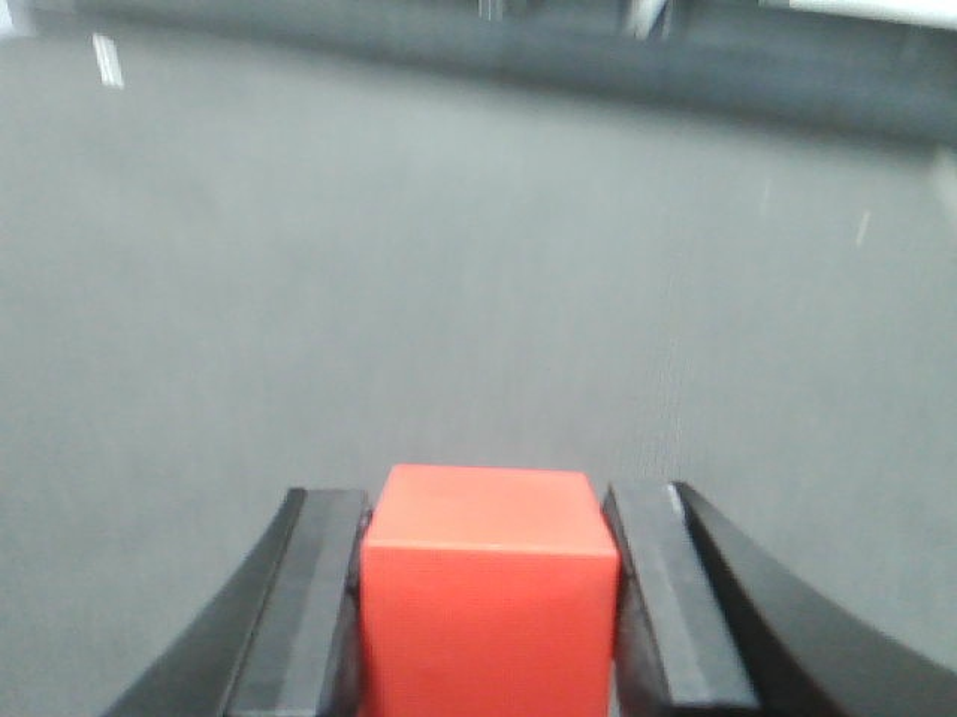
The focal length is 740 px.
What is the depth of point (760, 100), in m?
0.849
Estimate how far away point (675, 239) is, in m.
0.668
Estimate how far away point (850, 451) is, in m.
0.456
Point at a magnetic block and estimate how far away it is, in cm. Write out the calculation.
Location: (489, 578)
Opposite edges: (361, 591), (615, 591)
Size in the image = 615 - 361 = 254 px
Actual size: about 3.3 cm
Depth = focal length * actual size / size in the image = 740 * 3.3 / 254 = 9.6 cm
